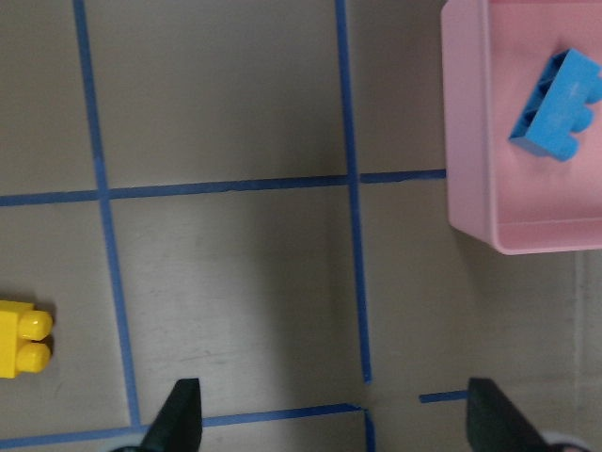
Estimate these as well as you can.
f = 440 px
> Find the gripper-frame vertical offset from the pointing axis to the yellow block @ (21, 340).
7.2 centimetres down.
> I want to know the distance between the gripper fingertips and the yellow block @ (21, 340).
36.3 centimetres.
